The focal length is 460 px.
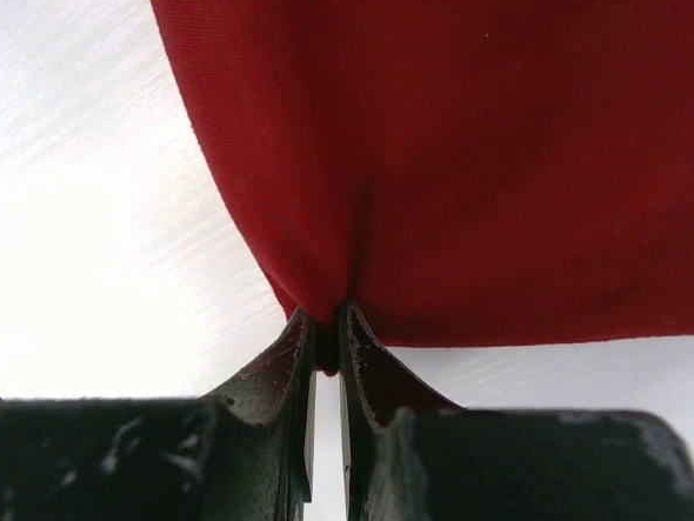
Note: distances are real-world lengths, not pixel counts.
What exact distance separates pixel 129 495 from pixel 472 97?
0.124 metres

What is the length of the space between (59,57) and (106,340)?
9.6 cm

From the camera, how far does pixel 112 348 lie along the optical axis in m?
0.170

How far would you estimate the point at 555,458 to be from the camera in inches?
1.26

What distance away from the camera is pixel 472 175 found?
135 millimetres

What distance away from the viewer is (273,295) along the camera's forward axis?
0.504ft

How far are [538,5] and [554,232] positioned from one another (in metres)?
0.062

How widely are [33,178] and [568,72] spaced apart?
165 millimetres

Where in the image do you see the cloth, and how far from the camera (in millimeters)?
(500,141), 131 millimeters

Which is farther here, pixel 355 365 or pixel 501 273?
pixel 501 273

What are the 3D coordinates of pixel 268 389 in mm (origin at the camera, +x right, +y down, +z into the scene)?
(-15, 24, 86)

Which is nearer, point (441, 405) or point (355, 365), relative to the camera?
point (441, 405)

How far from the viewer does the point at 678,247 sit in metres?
0.137

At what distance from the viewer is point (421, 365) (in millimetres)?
161

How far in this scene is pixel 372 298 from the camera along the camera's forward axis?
5.89 inches

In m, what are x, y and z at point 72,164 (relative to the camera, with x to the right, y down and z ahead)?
(-0.087, -0.030, 0.144)

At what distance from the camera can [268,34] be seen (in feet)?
0.392
